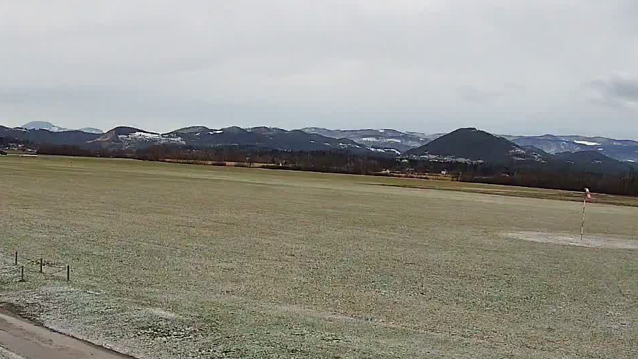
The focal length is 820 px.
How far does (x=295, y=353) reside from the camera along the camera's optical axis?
900 inches

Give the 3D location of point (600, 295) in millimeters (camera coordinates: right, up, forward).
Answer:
(11898, -4968, 36003)

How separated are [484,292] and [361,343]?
469 inches

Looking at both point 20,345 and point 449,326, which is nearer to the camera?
point 20,345

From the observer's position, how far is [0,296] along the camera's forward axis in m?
28.6

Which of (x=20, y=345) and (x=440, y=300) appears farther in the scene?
(x=440, y=300)

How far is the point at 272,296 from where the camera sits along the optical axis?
103 ft

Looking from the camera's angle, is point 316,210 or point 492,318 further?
point 316,210

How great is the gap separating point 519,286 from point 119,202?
1812 inches

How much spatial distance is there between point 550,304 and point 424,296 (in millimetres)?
4879

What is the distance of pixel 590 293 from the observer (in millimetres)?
36514

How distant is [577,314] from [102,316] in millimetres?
17508

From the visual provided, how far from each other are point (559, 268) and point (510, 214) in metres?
38.2

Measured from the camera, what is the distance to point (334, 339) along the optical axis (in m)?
24.9

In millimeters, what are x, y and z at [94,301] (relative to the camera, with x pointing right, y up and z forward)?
(-7921, -4318, 28203)

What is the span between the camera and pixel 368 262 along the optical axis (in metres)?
42.6

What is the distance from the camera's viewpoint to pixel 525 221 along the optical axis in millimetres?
73697

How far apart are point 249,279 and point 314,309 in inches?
253

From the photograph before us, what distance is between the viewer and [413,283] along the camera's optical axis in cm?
3634

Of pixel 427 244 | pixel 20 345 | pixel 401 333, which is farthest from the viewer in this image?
pixel 427 244

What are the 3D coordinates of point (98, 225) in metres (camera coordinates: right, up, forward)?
(-14.67, -3.08, 53.26)

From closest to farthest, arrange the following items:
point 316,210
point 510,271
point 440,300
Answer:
point 440,300
point 510,271
point 316,210

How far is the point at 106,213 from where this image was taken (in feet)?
205
